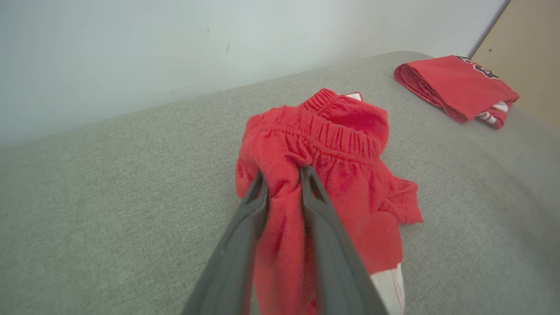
Q1. how far apart the garment located at 334,131 and the jersey located at 455,84
Use a full sentence.
A1. In the real scene, the garment located at 334,131 and the jersey located at 455,84 are separated by 340 mm, point to point.

Q2. Between the jersey located at 455,84 and the spot at pixel 88,225, which is at greater depth? Use a full sentence.
A2. For the jersey located at 455,84 versus the spot at pixel 88,225, the deeper object is the jersey located at 455,84.

Q3. Depth estimate for the garment located at 334,131, please. Use a full sentence.
A3. The z-distance from the camera to the garment located at 334,131 is 119 mm.

Q4. Looking at this photo, what's the depth of the spot at pixel 308,35? Use a full sentence.
A4. The spot at pixel 308,35 appears at a camera distance of 507 mm.

Q5. I want to know how far the spot at pixel 328,8 is from the camera. Use a full sentence.
A5. The depth of the spot at pixel 328,8 is 489 mm.

Q6. Along the viewing direction, how far away is the spot at pixel 336,19? Use a full sentence.
A6. From the lens, the spot at pixel 336,19 is about 519 mm away.

Q7. How far does the spot at pixel 99,162 lie from the point of view of this shot? Use a full sentence.
A7. The distance between the camera and the spot at pixel 99,162 comes out to 214 mm.

Q8. Tell me the distance from the viewpoint to the spot at pixel 419,31. Use a full sentence.
A8. Looking through the camera, the spot at pixel 419,31 is about 711 mm away.

